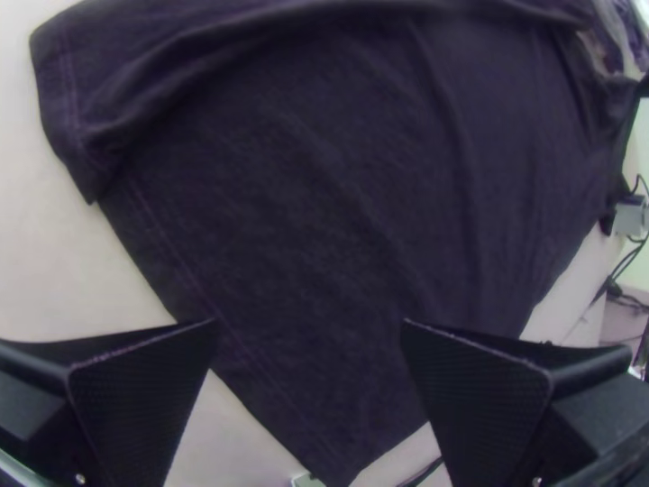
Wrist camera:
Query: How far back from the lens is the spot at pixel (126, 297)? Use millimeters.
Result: ~158 millimeters.
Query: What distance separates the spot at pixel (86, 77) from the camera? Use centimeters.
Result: ~12.4 centimeters.
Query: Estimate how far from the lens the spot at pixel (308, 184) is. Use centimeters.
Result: ~18.4 centimeters.
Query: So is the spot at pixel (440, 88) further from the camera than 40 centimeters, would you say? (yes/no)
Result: No.
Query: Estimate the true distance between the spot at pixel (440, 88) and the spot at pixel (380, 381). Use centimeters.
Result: ~22.9 centimeters.
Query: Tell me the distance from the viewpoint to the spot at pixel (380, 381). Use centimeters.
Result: ~22.3 centimeters.
